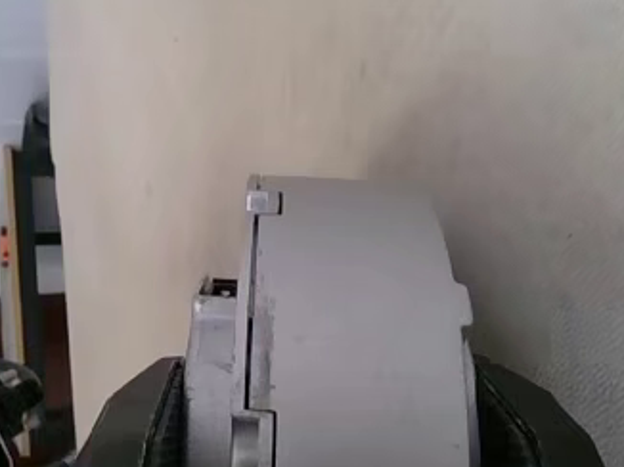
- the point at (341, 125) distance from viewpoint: 16.8 centimeters
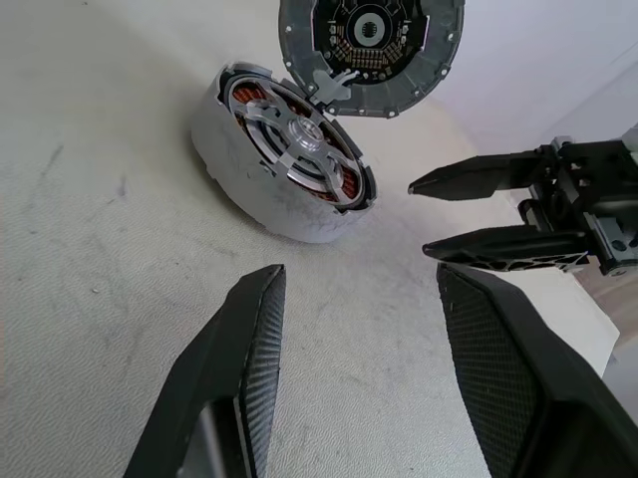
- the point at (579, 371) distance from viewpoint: 6.1 centimeters
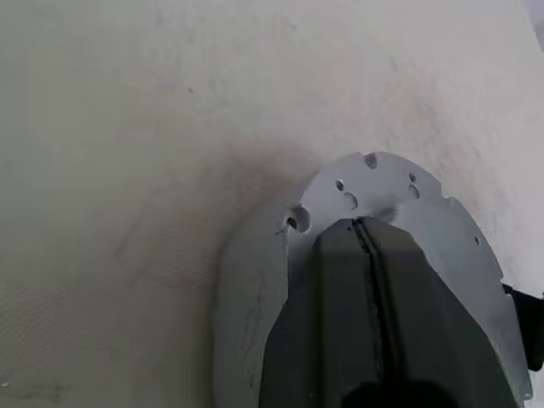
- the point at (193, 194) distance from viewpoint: 11.8 centimeters
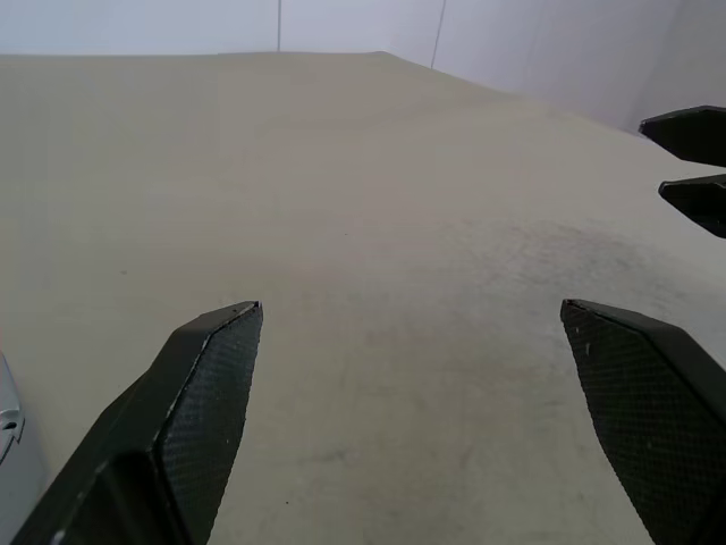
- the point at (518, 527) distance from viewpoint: 13.8 centimeters
